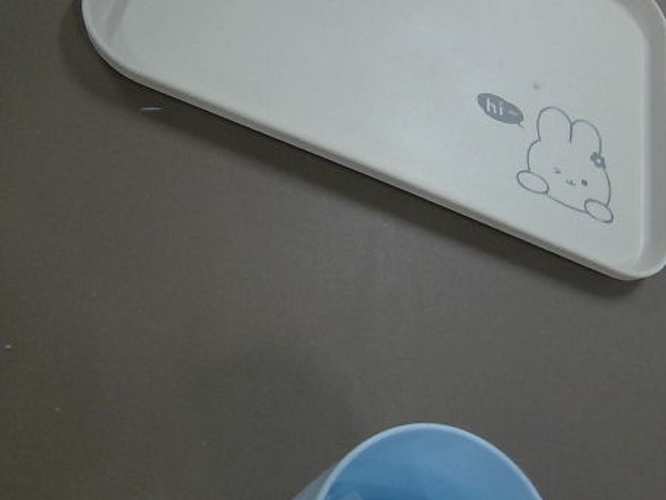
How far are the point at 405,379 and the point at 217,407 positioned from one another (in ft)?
0.26

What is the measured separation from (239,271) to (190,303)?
2.5cm

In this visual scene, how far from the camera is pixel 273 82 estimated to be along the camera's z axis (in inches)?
12.56

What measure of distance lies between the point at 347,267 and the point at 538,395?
10.4 cm

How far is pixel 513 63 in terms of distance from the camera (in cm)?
38.2

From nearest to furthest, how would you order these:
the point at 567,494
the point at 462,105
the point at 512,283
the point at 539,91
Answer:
the point at 567,494
the point at 512,283
the point at 462,105
the point at 539,91

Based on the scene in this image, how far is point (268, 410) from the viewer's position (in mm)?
256

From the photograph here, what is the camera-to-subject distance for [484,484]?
199mm

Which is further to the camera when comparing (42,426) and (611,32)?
(611,32)

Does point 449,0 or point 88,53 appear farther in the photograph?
point 449,0

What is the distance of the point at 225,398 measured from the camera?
252 millimetres

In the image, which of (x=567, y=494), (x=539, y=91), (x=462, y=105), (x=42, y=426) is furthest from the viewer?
(x=539, y=91)

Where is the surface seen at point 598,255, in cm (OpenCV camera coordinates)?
(13.6, 0.3, 34.6)

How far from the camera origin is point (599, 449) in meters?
0.30

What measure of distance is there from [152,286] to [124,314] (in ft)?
0.05

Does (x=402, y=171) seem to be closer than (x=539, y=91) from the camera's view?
Yes

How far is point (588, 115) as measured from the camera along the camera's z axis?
1.271ft

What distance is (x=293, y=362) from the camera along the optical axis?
0.878 ft

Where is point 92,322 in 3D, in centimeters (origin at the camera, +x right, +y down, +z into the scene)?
(-8.7, 2.7, 24.7)

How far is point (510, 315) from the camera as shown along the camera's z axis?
1.030ft

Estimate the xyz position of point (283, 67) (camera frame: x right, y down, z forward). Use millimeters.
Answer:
(-23, -86, 325)

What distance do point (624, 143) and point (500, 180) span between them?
0.10 metres

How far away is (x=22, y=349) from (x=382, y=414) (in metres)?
0.14
